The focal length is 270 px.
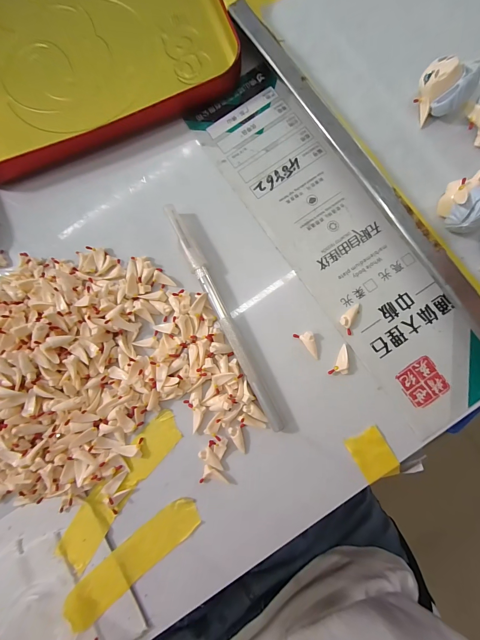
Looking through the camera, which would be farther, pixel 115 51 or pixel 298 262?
pixel 115 51

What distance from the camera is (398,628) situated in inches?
7.57

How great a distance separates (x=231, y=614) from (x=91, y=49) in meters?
0.48

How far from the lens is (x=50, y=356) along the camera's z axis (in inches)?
5.92

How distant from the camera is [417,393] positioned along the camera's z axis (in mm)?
151

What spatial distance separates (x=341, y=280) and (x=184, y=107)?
6.03 inches

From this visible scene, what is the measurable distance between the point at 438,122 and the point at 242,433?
0.719 ft

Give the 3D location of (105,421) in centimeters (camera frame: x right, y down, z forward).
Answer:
(-7.9, 5.9, 15.7)

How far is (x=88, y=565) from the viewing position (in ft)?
0.48

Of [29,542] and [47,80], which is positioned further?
[47,80]

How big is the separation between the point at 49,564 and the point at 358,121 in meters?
0.32

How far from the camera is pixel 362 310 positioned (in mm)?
159

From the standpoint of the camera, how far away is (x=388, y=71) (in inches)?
6.71

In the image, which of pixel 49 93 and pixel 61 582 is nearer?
pixel 61 582

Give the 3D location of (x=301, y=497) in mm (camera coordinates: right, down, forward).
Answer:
(34, 98, 148)

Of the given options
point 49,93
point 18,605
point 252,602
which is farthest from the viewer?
point 252,602

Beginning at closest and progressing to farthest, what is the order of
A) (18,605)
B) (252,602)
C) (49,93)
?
(18,605) < (49,93) < (252,602)

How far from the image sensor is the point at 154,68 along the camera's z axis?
18.9 centimetres

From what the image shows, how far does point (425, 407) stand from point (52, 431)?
0.691 feet

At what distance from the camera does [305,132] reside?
17.5cm

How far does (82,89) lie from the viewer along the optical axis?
0.19m

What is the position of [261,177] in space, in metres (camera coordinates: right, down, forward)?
(0.014, -0.092, 0.174)

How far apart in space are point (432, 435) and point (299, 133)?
199mm
